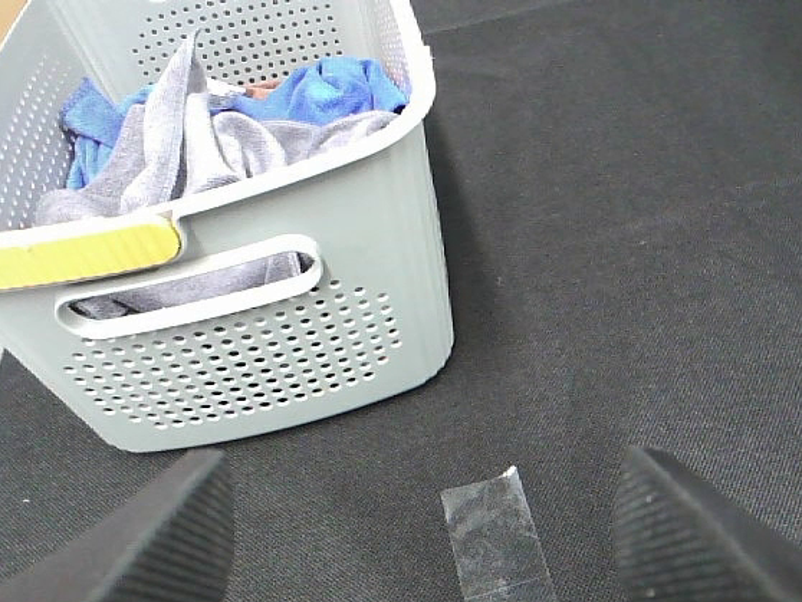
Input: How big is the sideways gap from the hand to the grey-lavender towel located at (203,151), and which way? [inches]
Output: left 4.9 in
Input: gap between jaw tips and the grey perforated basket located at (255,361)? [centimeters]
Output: 26.7 cm
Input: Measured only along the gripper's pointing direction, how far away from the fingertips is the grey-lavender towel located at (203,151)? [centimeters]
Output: 32.5 cm
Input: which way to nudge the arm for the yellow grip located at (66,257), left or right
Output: left
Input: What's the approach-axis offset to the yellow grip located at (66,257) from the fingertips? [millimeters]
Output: 177 mm
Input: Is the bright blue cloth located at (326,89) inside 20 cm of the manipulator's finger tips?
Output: no
